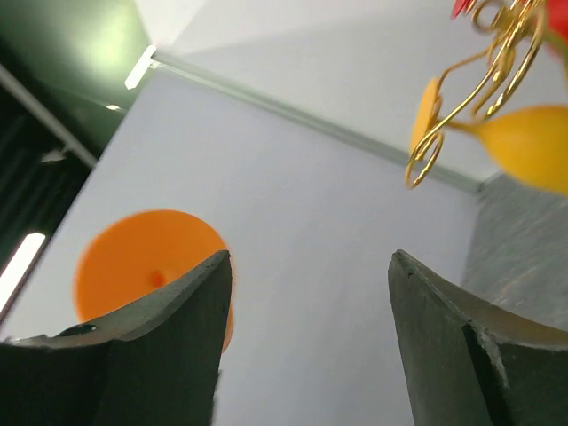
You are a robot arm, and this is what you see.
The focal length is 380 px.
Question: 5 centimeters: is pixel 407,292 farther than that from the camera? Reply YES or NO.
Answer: YES

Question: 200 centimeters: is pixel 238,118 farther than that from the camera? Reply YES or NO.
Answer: NO

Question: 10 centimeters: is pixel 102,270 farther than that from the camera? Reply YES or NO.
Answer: YES

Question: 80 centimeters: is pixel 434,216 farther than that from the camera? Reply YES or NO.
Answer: YES

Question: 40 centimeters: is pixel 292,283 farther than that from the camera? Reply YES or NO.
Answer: YES

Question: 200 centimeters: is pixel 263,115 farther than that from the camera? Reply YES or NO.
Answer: NO

